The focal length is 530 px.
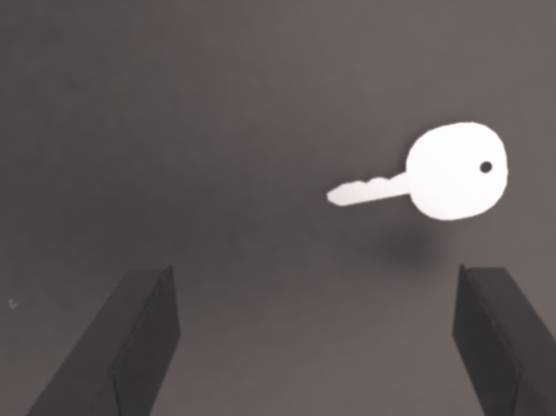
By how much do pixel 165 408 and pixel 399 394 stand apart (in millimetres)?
79

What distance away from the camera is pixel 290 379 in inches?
6.88

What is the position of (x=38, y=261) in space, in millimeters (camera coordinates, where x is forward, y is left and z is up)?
(167, 72, -16)

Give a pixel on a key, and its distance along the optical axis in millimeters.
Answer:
(440, 173), 143 millimeters

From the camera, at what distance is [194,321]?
0.170m

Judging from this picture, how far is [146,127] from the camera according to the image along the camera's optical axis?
0.149m

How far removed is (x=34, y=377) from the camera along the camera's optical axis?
183 mm

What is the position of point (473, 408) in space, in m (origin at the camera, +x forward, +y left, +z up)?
(0.173, -0.066, -0.067)

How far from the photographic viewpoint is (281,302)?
0.541 ft

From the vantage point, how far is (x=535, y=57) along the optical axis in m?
0.133

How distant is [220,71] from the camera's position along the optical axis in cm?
14.2

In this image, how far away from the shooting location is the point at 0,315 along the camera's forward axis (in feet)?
0.575

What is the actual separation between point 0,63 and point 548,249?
162 mm

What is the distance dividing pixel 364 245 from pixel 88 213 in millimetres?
82
